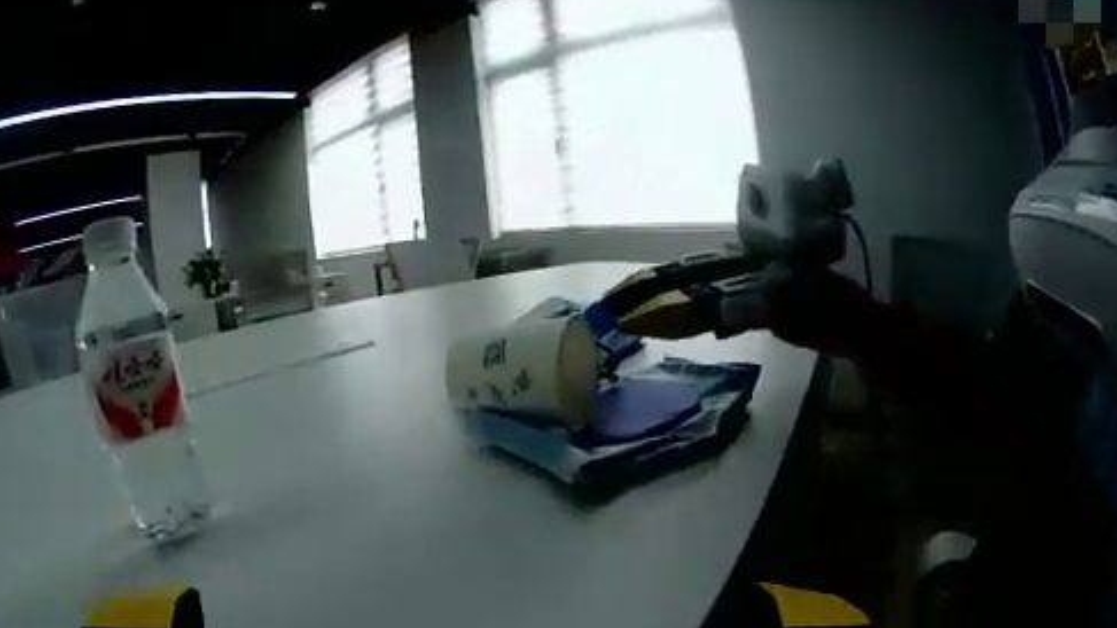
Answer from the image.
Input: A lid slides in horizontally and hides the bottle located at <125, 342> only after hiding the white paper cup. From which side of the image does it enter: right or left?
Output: Right.
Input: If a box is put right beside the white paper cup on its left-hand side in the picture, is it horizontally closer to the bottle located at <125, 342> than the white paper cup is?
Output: Yes.
